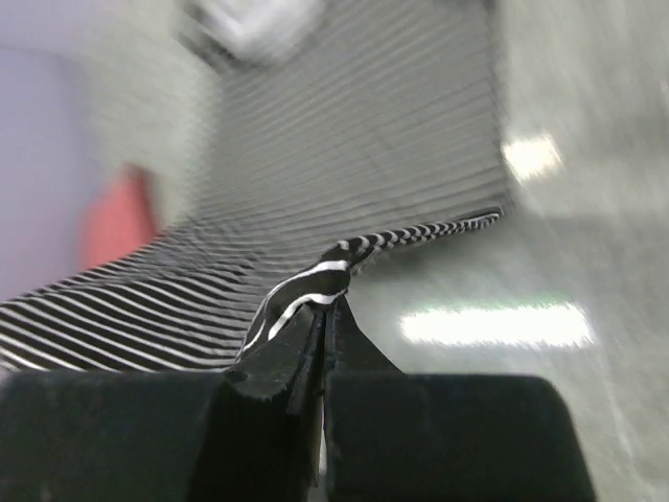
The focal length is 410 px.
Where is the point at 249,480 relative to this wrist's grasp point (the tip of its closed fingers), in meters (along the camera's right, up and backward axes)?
(-0.005, -0.008, 0.102)

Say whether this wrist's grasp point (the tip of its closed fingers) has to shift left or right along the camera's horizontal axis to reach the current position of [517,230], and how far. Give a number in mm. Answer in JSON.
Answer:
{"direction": "right", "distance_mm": 119}

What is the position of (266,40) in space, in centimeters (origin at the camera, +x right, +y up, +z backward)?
(-7.4, 20.0, -39.2)

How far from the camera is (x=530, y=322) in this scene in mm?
269

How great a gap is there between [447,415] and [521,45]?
273 millimetres

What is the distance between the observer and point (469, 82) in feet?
0.886

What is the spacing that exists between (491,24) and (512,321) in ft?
0.631

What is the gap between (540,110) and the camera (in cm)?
24.5

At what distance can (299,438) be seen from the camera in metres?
0.063

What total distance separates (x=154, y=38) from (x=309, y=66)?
29.8cm

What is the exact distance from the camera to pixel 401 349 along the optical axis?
0.344 m

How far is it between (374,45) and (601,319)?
0.811ft

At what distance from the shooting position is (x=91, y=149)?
29.22 inches

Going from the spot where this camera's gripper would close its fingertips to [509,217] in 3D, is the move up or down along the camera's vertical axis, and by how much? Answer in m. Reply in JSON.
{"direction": "up", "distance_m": 0.039}

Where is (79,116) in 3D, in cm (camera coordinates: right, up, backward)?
(-48.9, 24.6, -75.6)

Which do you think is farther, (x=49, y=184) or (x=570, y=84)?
(x=49, y=184)

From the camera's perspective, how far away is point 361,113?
332mm

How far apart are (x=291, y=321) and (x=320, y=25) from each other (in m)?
0.313

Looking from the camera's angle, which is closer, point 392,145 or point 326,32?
point 392,145

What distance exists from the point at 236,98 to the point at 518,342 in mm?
360

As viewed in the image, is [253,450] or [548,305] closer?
[253,450]

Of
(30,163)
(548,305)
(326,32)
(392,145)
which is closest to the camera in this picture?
(548,305)

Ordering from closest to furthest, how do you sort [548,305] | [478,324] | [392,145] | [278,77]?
[548,305]
[478,324]
[392,145]
[278,77]

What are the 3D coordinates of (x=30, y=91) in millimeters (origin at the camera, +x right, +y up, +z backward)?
(-589, 297, -766)

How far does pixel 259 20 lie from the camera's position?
39.2cm

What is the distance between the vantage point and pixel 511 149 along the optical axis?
0.259 metres

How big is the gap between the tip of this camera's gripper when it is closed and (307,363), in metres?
0.065
